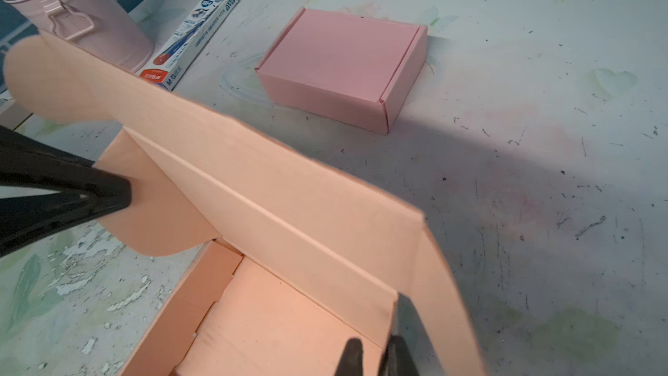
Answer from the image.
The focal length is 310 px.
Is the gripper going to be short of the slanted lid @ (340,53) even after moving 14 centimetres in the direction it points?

yes

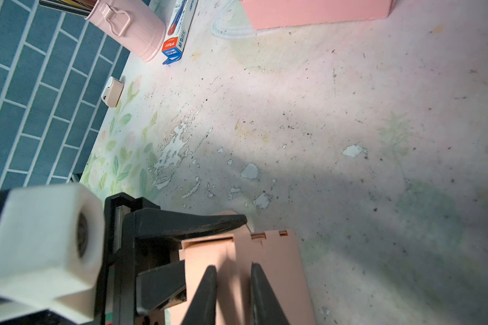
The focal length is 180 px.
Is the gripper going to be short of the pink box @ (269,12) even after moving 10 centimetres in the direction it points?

yes

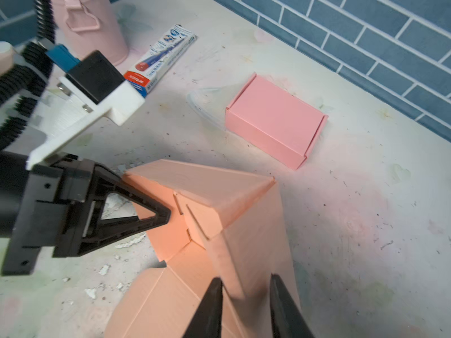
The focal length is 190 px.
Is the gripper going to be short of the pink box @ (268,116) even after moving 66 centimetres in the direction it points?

no

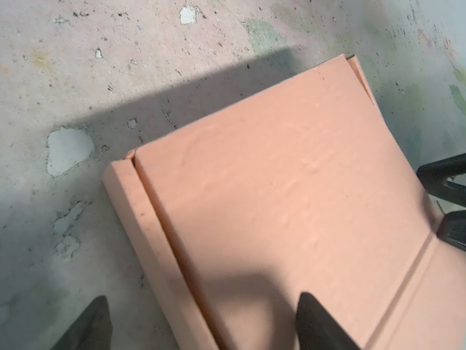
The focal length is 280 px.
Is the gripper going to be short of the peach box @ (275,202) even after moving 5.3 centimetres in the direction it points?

no

